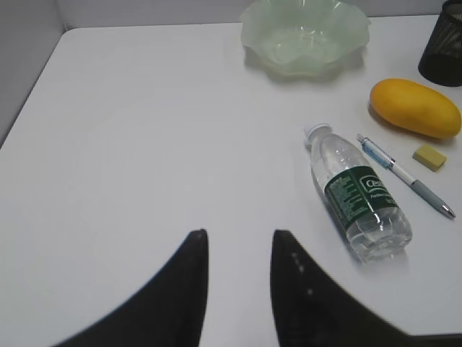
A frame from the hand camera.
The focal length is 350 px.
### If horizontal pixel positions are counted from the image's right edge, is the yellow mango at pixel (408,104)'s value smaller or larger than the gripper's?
Smaller.

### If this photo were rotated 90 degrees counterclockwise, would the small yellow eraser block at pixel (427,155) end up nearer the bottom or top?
Top.

